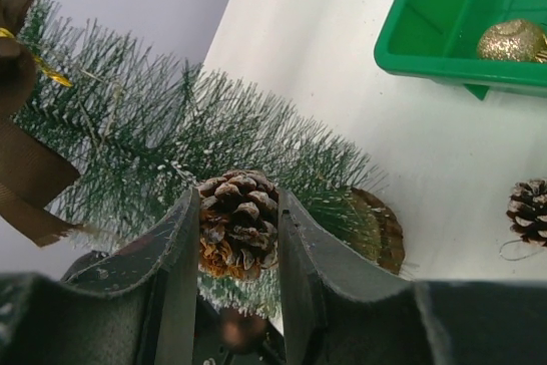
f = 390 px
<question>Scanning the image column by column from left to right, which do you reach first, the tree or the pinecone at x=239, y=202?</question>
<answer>The tree.</answer>
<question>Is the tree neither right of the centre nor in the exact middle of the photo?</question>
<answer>Yes.</answer>
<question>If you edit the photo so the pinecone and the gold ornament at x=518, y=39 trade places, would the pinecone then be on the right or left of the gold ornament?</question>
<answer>Right.</answer>
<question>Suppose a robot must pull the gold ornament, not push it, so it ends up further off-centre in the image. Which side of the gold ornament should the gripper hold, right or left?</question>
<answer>Right.</answer>
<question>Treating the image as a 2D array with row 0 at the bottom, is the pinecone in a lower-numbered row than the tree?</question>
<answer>Yes.</answer>
